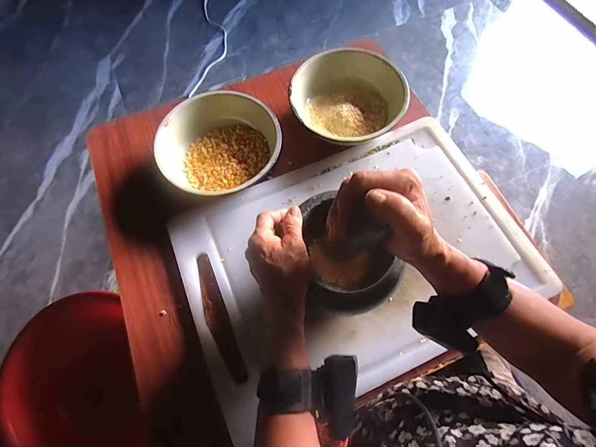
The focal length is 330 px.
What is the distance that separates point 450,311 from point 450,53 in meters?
1.346

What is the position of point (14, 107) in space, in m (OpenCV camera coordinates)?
(-0.983, -0.402, 1.130)

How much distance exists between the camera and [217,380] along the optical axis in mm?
407

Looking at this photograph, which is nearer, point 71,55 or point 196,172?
point 196,172

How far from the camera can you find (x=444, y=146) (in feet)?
1.787

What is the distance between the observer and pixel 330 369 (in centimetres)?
31.3

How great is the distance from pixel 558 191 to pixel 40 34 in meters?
1.964

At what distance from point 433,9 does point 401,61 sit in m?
0.398

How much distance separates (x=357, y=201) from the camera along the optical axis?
27.0 centimetres

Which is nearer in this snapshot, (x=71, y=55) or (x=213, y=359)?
(x=213, y=359)

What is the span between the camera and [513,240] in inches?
19.00

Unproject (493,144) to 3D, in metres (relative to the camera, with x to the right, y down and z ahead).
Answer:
(0.691, -0.281, 1.151)

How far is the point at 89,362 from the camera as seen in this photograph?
2.103 feet

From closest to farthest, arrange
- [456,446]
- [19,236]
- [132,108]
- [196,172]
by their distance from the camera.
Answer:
[456,446]
[196,172]
[19,236]
[132,108]

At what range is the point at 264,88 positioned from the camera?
60.7 centimetres

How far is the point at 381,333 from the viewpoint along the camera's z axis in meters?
0.438

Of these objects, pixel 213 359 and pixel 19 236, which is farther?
pixel 19 236

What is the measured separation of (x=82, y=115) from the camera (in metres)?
1.129

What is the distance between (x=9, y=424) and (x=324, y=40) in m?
1.460

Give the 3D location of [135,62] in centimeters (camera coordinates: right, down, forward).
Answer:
(-61.9, -61.3, 124.4)

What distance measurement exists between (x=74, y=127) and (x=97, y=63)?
31.4 cm

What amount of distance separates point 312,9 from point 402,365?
4.921ft

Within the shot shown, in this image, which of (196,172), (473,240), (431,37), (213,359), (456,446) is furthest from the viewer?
(431,37)
